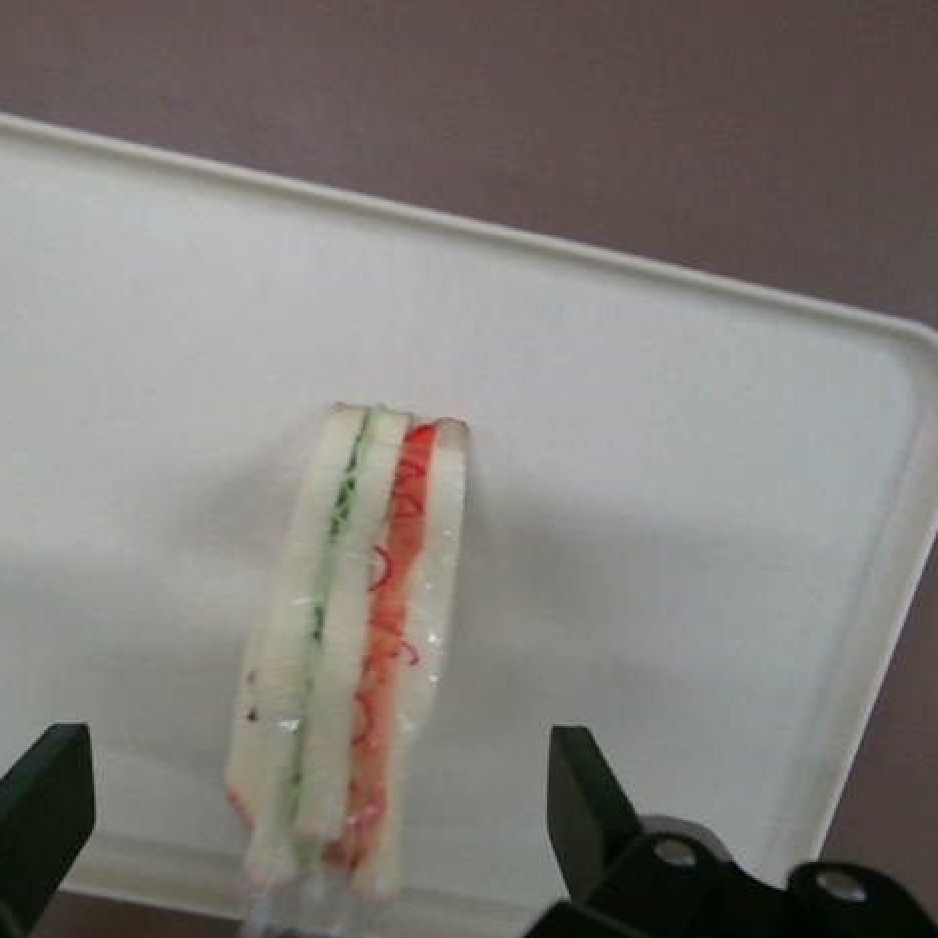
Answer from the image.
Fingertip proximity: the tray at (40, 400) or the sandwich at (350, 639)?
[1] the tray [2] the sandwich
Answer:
[2] the sandwich
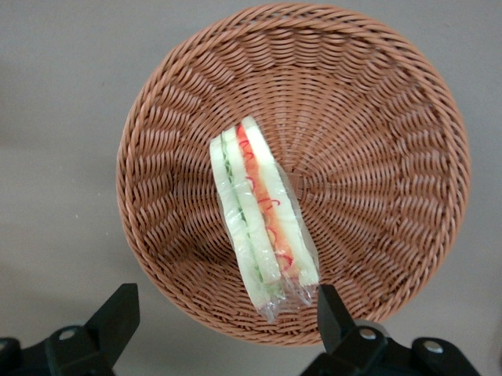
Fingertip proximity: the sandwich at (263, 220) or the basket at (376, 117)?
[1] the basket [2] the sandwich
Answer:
[2] the sandwich
